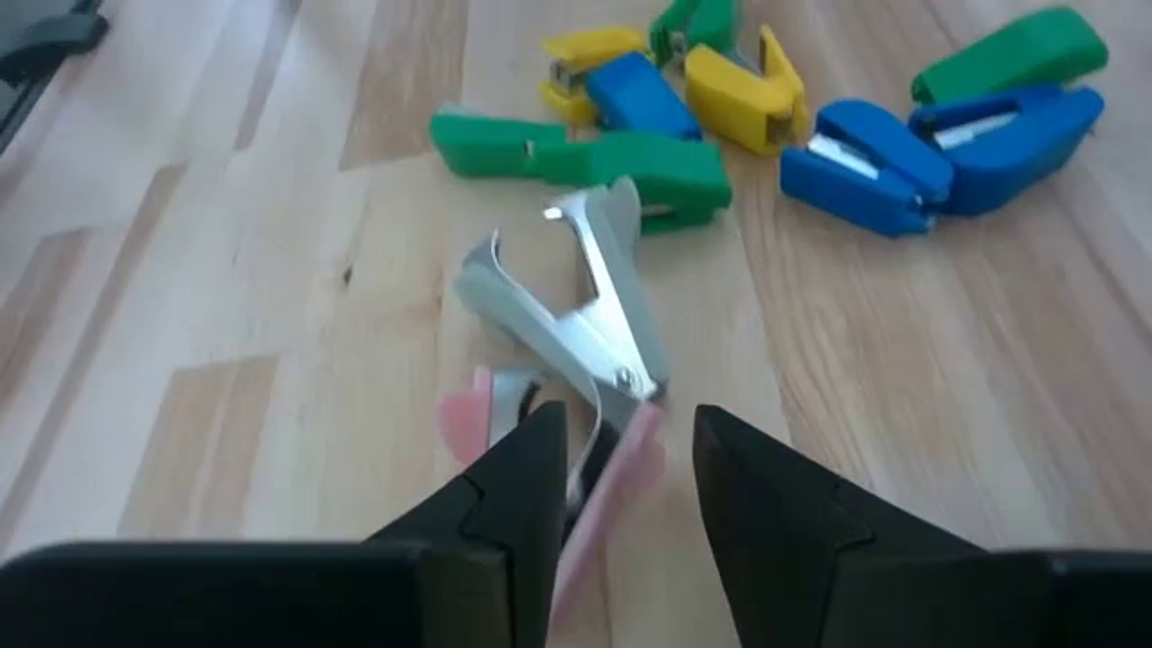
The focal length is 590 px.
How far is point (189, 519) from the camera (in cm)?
15.4
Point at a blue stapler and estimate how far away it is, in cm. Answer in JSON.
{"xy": [1010, 134], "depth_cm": 14.0}
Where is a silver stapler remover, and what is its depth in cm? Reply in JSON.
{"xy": [598, 344], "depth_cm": 13.6}
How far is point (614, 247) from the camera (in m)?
0.14
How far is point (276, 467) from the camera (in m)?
0.16
